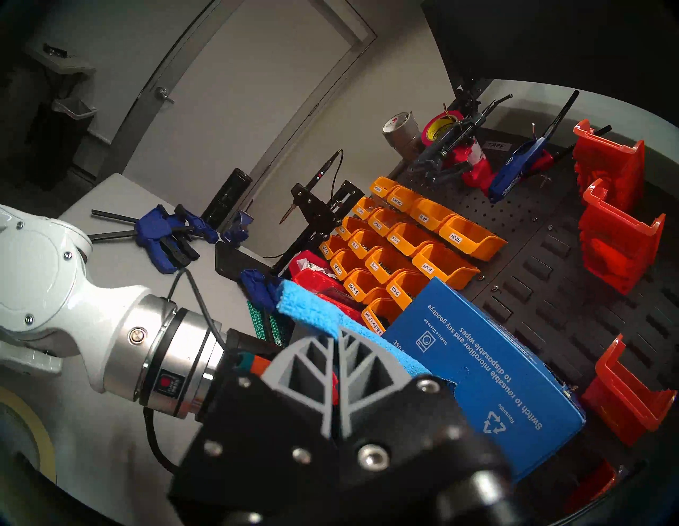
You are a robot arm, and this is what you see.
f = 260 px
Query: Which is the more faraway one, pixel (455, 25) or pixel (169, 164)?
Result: pixel (169, 164)
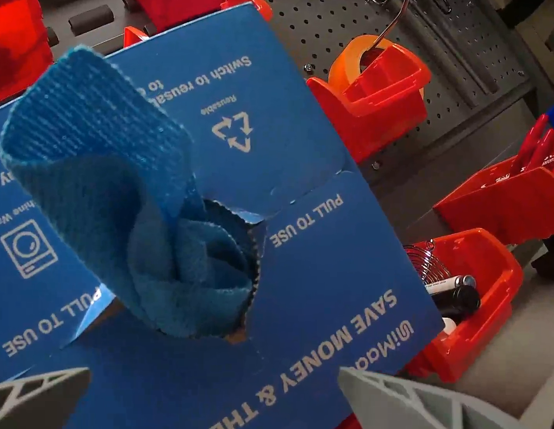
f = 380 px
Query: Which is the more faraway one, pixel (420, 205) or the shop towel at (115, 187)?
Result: pixel (420, 205)
